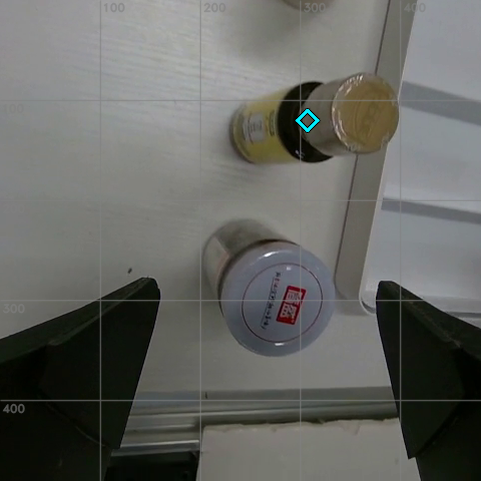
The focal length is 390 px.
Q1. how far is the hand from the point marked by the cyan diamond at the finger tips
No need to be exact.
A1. about 7 cm

